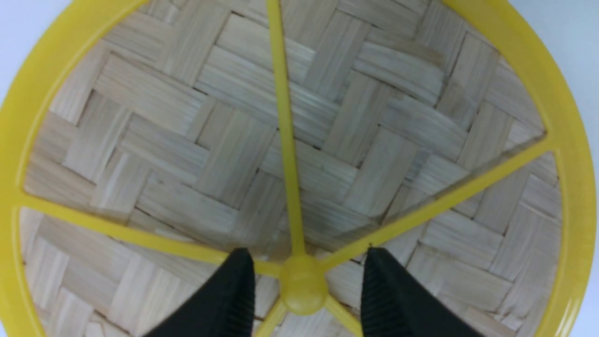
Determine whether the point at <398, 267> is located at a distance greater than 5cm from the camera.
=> yes
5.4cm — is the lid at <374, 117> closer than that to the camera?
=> no
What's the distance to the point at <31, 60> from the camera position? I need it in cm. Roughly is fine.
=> 14cm from the camera.
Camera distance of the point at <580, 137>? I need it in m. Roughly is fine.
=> It's 0.15m away.
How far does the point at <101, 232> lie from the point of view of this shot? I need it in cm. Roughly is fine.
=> The point at <101, 232> sits about 14cm away.
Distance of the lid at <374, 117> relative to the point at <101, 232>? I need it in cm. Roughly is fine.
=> About 10cm apart.
